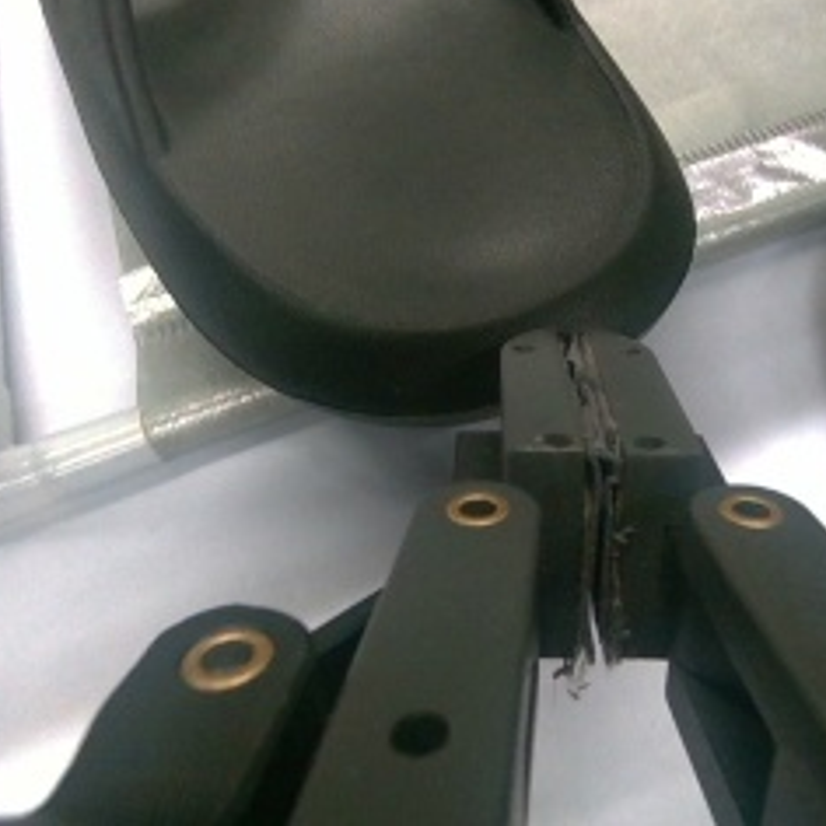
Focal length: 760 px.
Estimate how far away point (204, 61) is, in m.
0.14
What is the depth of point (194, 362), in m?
0.14
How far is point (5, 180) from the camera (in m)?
0.17
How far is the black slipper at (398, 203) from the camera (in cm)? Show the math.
Real span ≈ 10.0 cm
Edges: (117, 203), (691, 203)
Span in pixels = 691 − 117 = 574 px
Distance from the camera = focal length × real span / span in pixels = 760 × 10.0 / 574 = 13.2 cm
